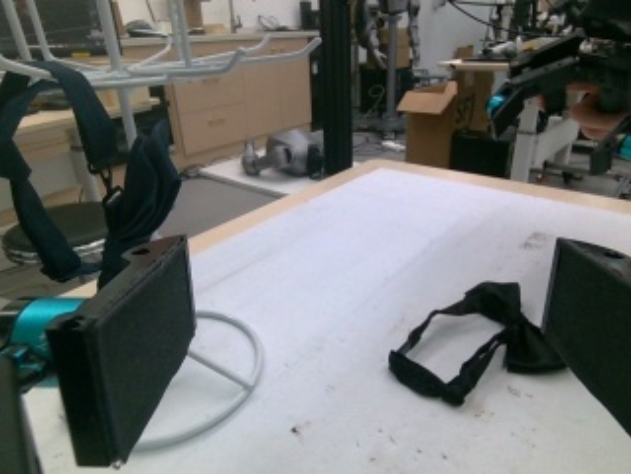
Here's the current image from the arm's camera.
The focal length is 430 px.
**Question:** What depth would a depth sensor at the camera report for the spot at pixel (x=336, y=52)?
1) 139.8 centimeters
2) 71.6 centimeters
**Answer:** 1) 139.8 centimeters

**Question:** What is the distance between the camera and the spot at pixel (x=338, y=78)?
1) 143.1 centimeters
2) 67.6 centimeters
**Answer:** 1) 143.1 centimeters

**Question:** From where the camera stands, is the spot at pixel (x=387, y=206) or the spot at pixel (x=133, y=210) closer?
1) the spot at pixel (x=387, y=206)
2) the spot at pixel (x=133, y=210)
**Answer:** 2) the spot at pixel (x=133, y=210)

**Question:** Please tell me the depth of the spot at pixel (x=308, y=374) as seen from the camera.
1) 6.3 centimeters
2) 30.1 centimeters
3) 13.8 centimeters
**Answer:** 2) 30.1 centimeters

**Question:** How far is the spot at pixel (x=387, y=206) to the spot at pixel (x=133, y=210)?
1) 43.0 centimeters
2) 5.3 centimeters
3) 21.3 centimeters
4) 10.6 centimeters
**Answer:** 1) 43.0 centimeters

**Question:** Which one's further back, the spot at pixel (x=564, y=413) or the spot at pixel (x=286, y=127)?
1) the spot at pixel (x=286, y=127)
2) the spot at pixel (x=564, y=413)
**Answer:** 1) the spot at pixel (x=286, y=127)

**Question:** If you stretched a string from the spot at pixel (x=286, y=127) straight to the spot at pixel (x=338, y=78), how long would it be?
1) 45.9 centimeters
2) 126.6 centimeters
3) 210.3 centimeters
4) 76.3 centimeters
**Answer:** 3) 210.3 centimeters

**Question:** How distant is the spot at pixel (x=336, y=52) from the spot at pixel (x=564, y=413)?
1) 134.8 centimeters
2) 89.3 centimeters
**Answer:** 1) 134.8 centimeters

